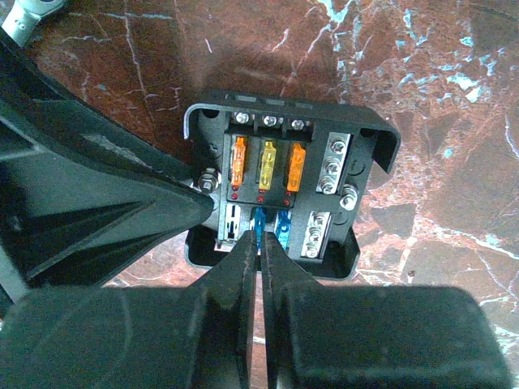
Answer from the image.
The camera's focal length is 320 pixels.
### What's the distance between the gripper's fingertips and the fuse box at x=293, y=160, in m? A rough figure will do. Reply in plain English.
The straight-line distance between the gripper tips and the fuse box at x=293, y=160 is 0.04 metres.

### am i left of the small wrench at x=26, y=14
no

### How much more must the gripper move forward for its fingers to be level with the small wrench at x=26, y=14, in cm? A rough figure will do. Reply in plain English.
For the fingertips to be even with the small wrench at x=26, y=14, the arm must advance 6 centimetres.

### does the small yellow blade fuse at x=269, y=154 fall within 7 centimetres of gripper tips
yes

